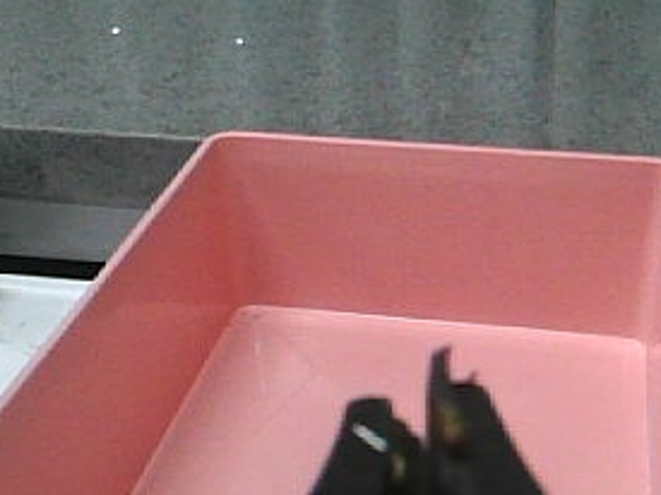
From the lens, point column 354, row 25 is about 78.7 cm away.
Given point column 385, row 126 and point column 171, row 448, the farther one from the lens is point column 385, row 126.
Looking through the camera, point column 640, row 455 is about 52.8 cm away.
In camera coordinates, point column 171, row 282 has a depth of 55.0 cm.
Measured point to point, point column 102, row 159 and point column 205, row 30 are 17.5 cm apart.
The depth of point column 205, row 30 is 78.2 cm.
From the lens, point column 102, row 159 is about 64.2 cm away.
